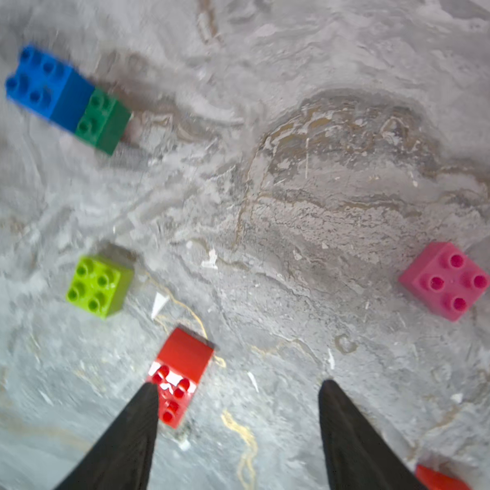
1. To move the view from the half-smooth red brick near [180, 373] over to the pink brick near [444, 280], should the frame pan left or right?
right
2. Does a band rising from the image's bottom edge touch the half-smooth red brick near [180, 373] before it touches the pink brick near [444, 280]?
yes
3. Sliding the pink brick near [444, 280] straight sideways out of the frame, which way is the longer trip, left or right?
left
